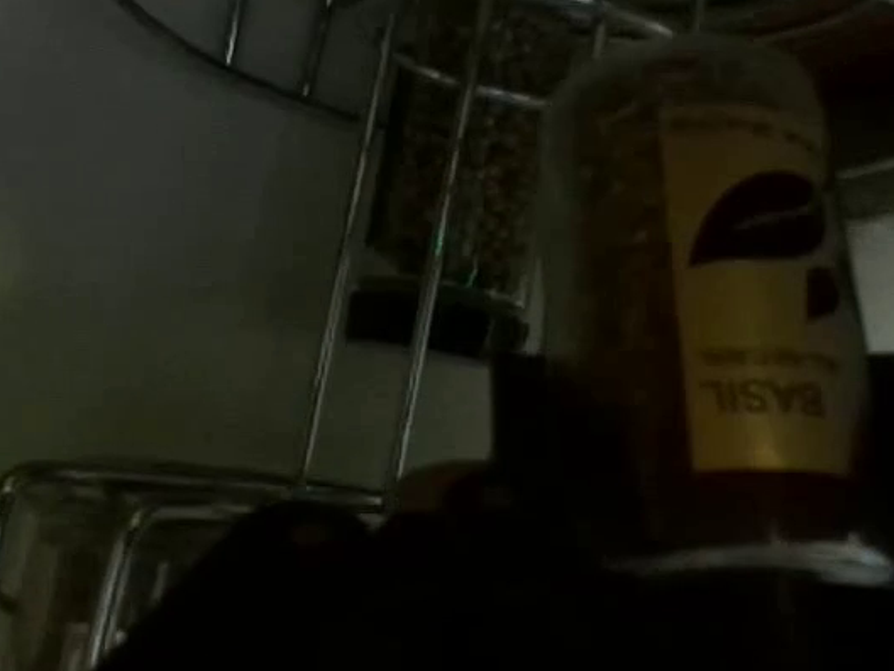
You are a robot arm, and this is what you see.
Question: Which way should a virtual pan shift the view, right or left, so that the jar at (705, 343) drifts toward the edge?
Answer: left

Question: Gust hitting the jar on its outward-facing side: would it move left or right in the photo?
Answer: left

